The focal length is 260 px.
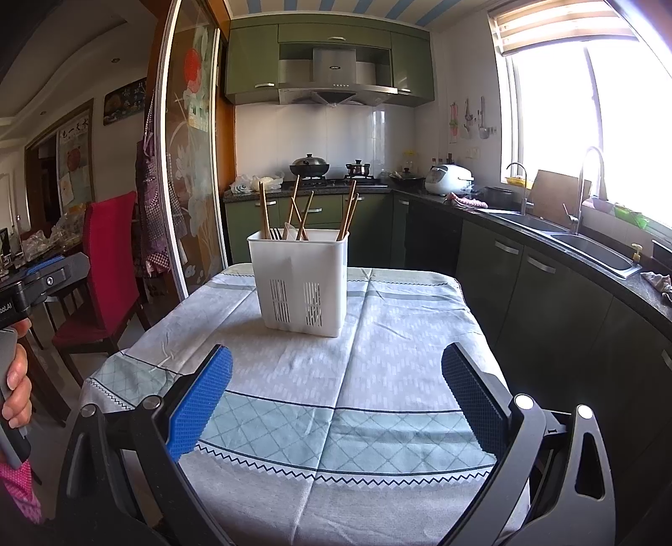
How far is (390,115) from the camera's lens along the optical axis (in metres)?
2.100

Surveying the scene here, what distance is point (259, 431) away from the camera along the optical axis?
9.51 inches

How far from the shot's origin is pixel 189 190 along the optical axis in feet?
3.661

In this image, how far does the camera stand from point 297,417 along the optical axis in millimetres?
263

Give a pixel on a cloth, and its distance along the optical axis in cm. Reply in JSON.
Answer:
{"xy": [336, 378], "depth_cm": 32.1}

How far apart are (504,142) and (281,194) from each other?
5.268 ft

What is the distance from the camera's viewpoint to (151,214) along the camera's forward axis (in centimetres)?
102.6

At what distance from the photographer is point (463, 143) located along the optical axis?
5.372 ft

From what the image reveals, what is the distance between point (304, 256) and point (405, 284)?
0.979 feet

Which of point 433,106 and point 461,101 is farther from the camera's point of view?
point 433,106

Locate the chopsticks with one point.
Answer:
(294, 208)

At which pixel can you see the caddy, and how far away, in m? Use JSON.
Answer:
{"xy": [300, 285], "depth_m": 0.369}

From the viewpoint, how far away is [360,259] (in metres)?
2.066

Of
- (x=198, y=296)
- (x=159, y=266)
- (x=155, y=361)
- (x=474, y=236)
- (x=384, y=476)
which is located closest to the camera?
(x=384, y=476)

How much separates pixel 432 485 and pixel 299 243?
32.5 cm

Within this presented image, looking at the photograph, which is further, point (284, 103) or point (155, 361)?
point (284, 103)

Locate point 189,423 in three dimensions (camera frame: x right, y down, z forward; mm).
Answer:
(-48, 49, 67)

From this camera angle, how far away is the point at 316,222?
1.882 meters

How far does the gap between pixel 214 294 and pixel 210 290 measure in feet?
0.092

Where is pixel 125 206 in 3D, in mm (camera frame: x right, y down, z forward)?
(-964, -331, 876)
